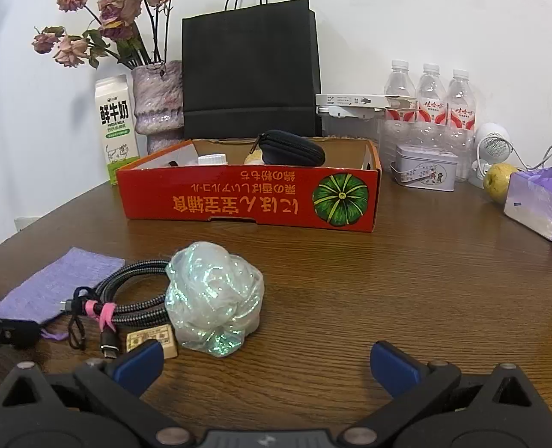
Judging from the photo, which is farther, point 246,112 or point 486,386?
point 246,112

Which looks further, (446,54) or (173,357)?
(446,54)

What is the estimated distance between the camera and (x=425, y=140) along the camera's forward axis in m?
0.54

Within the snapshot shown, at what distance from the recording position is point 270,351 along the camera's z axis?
0.19m

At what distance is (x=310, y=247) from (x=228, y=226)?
0.351ft

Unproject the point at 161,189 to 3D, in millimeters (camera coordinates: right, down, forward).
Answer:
(-139, -45, 373)

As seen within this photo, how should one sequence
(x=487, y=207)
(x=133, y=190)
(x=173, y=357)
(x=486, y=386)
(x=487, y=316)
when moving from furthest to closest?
(x=487, y=207), (x=133, y=190), (x=487, y=316), (x=173, y=357), (x=486, y=386)

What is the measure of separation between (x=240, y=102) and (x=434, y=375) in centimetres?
55.1

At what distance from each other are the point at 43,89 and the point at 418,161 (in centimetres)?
105.2

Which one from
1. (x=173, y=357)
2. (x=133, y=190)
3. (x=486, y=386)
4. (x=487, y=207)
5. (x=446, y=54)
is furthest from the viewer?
(x=446, y=54)

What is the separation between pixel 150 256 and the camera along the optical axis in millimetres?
309

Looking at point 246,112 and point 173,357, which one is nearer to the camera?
point 173,357

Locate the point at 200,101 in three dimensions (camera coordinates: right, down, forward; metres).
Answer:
(-0.140, -0.236, 0.562)

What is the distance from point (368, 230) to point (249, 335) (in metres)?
0.19

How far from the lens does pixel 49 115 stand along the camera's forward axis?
77.8 centimetres

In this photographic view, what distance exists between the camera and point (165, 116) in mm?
579

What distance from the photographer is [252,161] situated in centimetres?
44.7

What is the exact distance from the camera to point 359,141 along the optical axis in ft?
1.68

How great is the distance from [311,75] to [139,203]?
1.108 feet

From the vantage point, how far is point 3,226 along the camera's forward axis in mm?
1049

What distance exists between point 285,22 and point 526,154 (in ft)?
1.82

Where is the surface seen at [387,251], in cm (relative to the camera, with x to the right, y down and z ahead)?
(11.1, 2.5, 30.1)

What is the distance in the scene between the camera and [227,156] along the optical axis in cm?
57.2
